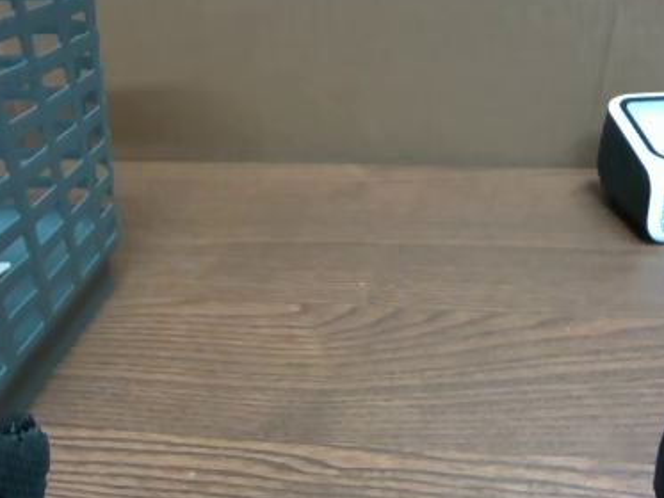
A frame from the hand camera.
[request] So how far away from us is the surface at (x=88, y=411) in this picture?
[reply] 33.3 cm.
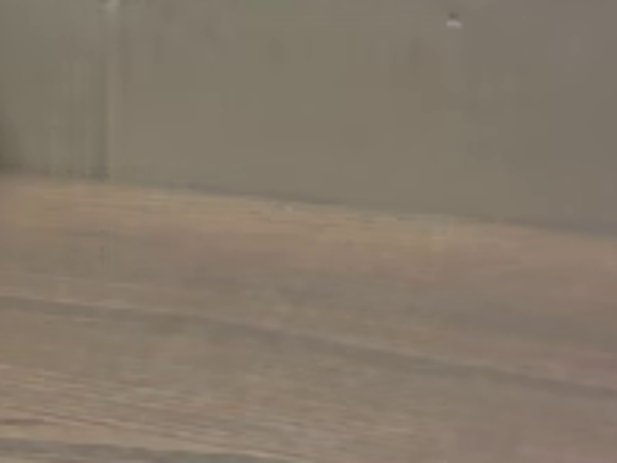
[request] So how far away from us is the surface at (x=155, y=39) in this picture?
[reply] 60.9 cm.
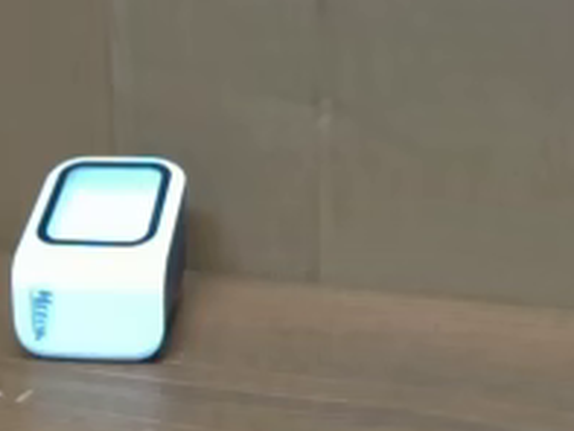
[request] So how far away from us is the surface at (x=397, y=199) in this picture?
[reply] 62.7 cm.
